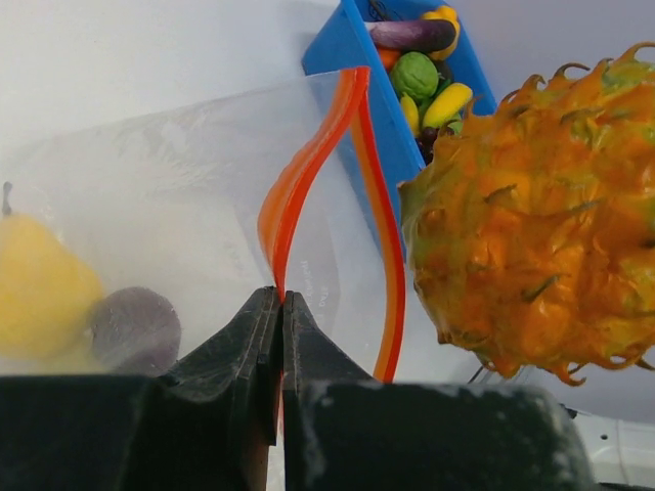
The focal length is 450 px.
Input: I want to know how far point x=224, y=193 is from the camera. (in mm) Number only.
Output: 444
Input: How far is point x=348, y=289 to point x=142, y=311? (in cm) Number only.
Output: 27.8
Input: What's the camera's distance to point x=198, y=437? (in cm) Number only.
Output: 4.7
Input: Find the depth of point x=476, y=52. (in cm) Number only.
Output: 75.9
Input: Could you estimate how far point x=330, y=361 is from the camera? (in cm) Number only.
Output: 8.7
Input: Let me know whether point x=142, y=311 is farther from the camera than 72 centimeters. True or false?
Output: false
